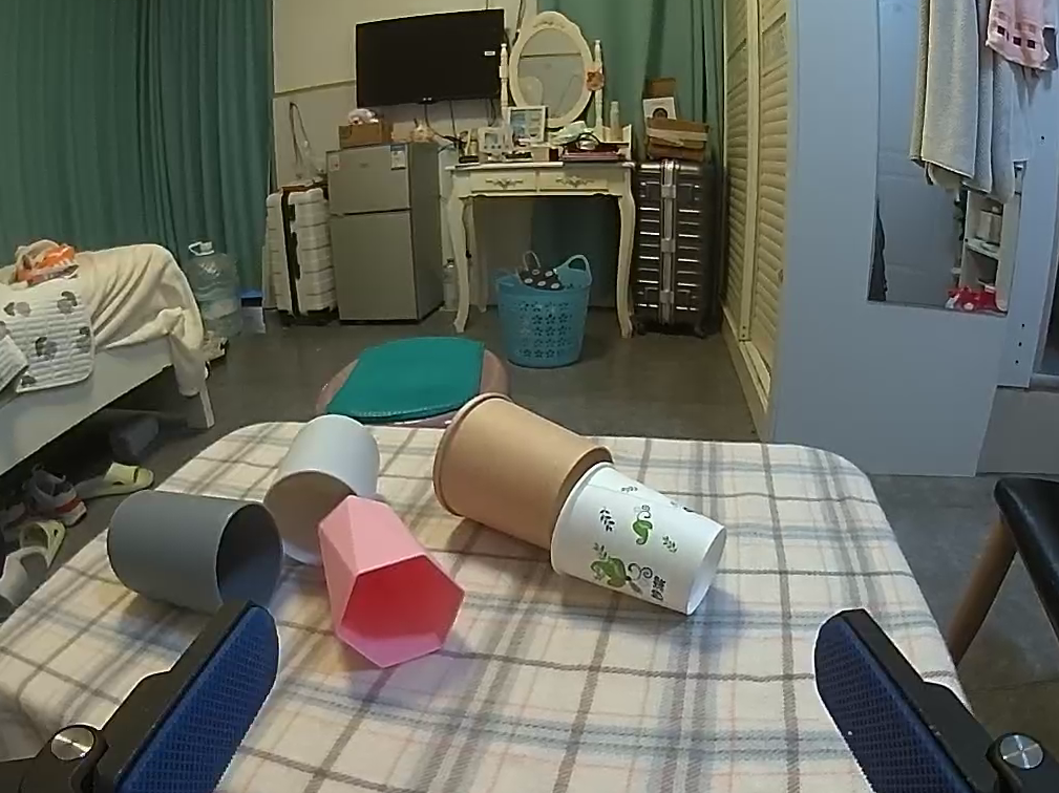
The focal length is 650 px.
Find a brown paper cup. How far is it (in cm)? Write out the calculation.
Pixel: (506, 470)
Opposite edges: (488, 526), (542, 418)
Span in the image = √((542 - 488)² + (526 - 418)²) = 121 px
Real span ≈ 7.7 cm
Depth = focal length · real span / span in the image = 650 · 7.7 / 121 = 41.4 cm
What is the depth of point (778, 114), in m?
1.57
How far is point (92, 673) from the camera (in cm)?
29.1
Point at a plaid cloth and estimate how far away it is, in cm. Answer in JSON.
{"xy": [588, 745], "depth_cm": 27.2}
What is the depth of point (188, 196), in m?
3.25
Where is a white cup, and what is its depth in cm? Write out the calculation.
Pixel: (622, 537)
Opposite edges: (614, 589), (662, 494)
Span in the image = √((662 - 614)² + (589 - 494)²) = 106 px
Real span ≈ 5.9 cm
Depth = focal length · real span / span in the image = 650 · 5.9 / 106 = 36.2 cm
